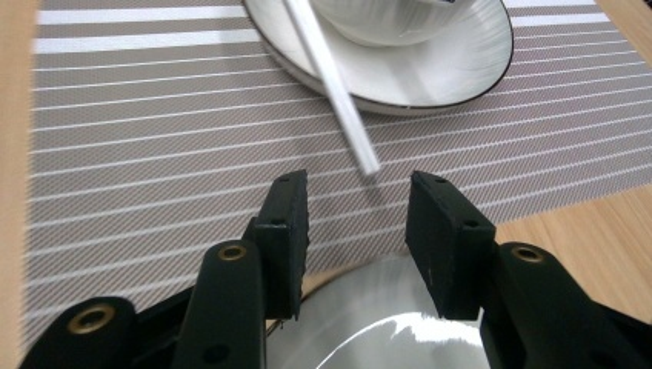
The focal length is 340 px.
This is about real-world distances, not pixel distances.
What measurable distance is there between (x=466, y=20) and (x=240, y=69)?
0.162 metres

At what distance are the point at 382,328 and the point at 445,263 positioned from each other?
0.067 meters

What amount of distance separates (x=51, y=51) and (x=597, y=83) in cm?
38.0

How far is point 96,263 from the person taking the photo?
14.5cm

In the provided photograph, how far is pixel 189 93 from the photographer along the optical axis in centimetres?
19.1

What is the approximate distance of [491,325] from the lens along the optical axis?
6.9cm

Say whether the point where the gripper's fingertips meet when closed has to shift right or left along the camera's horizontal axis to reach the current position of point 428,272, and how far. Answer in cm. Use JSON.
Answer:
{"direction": "right", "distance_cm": 1.8}

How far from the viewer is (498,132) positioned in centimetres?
22.3

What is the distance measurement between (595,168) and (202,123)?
0.257 meters

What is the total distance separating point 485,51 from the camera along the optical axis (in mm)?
226

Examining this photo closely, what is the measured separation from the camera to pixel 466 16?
235mm

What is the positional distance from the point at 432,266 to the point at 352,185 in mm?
103

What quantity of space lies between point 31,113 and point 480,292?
0.215 m

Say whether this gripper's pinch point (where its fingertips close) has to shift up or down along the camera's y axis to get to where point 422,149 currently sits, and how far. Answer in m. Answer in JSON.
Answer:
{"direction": "up", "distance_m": 0.027}

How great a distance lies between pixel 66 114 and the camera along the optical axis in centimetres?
17.1

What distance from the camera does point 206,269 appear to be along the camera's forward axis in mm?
64

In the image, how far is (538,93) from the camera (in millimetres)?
248

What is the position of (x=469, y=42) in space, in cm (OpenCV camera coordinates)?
(10.1, -9.9, 23.3)

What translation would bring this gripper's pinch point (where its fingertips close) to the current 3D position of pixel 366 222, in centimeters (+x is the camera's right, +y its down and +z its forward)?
(1.3, 1.4, 6.5)

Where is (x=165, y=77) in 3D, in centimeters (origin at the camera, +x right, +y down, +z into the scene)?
(-9.2, -6.1, 19.2)

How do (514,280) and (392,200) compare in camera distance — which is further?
(392,200)

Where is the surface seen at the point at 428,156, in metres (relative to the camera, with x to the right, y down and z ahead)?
(0.063, -0.017, 0.203)

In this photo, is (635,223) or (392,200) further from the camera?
(635,223)

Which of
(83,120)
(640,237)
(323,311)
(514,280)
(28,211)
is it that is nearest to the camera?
(514,280)

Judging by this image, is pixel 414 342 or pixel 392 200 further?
pixel 392 200

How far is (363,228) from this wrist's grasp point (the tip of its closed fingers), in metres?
0.066

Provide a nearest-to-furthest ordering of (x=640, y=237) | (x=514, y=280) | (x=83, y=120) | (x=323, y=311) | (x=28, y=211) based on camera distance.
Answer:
1. (x=514, y=280)
2. (x=323, y=311)
3. (x=28, y=211)
4. (x=83, y=120)
5. (x=640, y=237)
